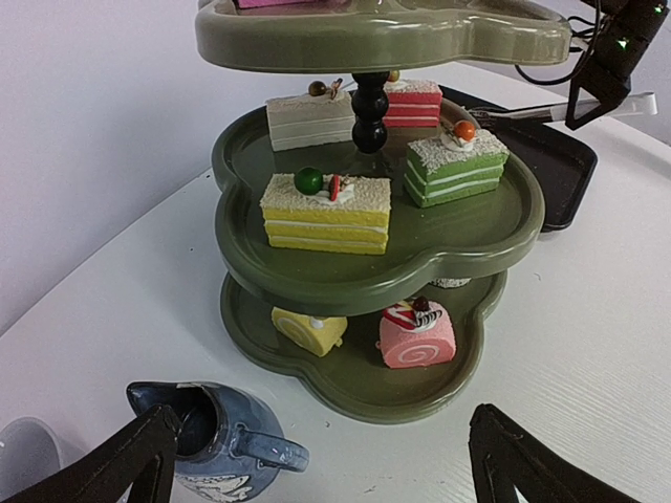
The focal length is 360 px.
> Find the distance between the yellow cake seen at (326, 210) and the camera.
Somewhere near 174 mm.
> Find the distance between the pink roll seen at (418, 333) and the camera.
Somewhere near 247 mm.
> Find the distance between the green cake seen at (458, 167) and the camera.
Somewhere near 198 mm.
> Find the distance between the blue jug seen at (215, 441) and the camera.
Somewhere near 178 mm.
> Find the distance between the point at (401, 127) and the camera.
Somewhere near 284 mm.
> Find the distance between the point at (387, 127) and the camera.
Somewhere near 283 mm.
